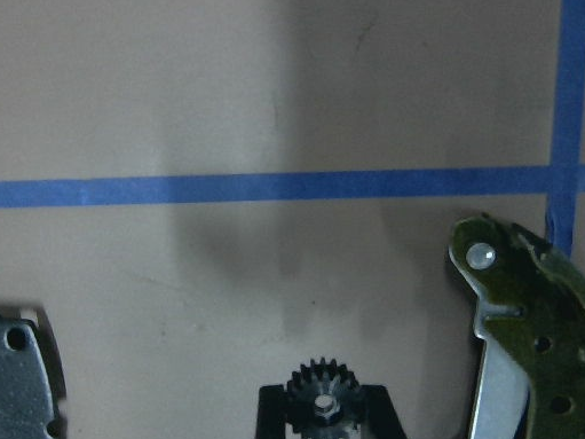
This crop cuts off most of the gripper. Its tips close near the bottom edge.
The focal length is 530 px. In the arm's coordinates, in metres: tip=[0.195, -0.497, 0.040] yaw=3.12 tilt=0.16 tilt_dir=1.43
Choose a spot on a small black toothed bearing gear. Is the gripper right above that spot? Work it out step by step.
Small black toothed bearing gear: pixel (325, 391)
Spot straight below the gripper: (322, 418)
Gap right in the picture ≈ 0.001 m
Gap up in the picture ≈ 0.009 m
Picture right, in the arm's axes = (cos(yaw), sin(yaw)) = (cos(3.12), sin(3.12)) = (-1.000, 0.022)
Picture up, in the arm's axes = (-sin(yaw), cos(yaw)) = (-0.022, -1.000)
Move = gap right * picture right + gap up * picture up = 0.001 * (-1.000, 0.022) + 0.009 * (-0.022, -1.000) = (-0.001, -0.009) m
Goal = tip + move = (0.195, -0.497) + (-0.001, -0.009) = (0.194, -0.506) m
Length of the move = sqrt((-0.001)^2 + (-0.009)^2) = 0.009 m
Lined up (within 0.02 m)? 0.009 < 0.02, so yes
